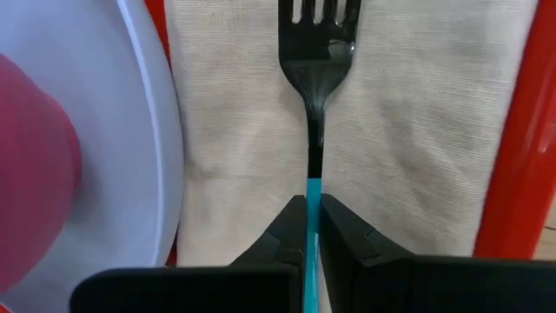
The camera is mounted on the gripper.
**which is deeper the beige napkin at (408,130) or pixel (234,182)
Answer in JSON.**
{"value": "pixel (234,182)"}

**Depth estimate for pixel (265,44), please. (in cm) Answer in JSON.**
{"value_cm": 10.4}

**In this image, which is closer: the fork at (317,52) or pixel (128,140)? Answer in JSON.**
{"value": "fork at (317,52)"}

**From this vantage point, how far off is pixel (383,174)? (in cm) Answer in JSON.**
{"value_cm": 9.4}

**between pixel (29,177) and pixel (391,182) which is further from camera
Answer in JSON.**
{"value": "pixel (29,177)"}

